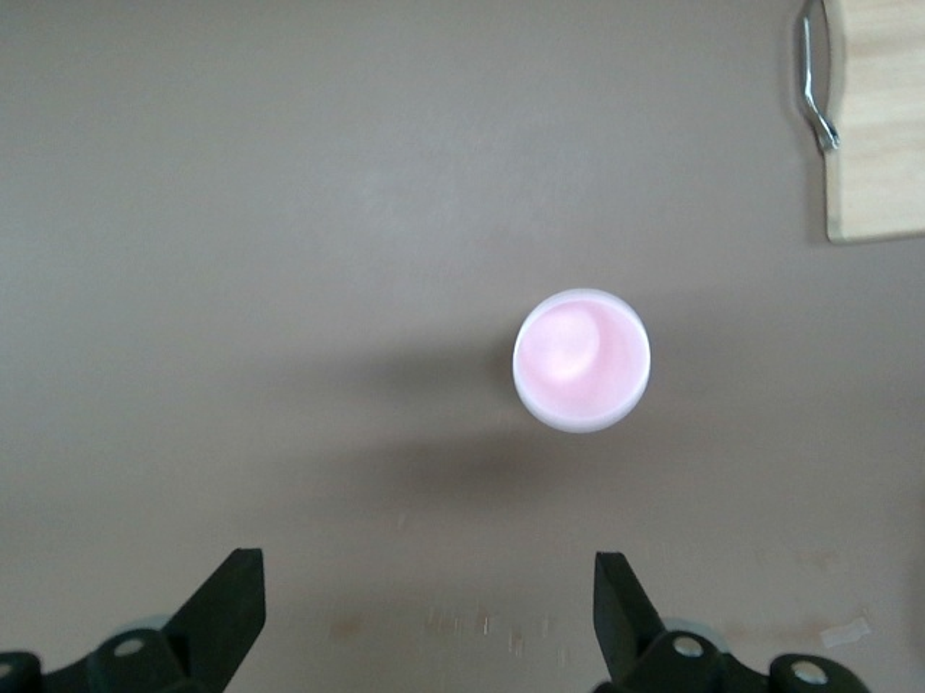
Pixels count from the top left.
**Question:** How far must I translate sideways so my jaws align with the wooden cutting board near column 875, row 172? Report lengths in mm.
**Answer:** 282 mm right

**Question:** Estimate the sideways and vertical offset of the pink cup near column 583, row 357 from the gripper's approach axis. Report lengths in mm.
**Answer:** 89 mm right, 40 mm up

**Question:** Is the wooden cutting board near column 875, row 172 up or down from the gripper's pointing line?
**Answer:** up

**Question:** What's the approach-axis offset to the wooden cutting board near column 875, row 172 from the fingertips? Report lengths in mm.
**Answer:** 221 mm

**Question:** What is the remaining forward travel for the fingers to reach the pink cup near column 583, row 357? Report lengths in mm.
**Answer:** 221 mm

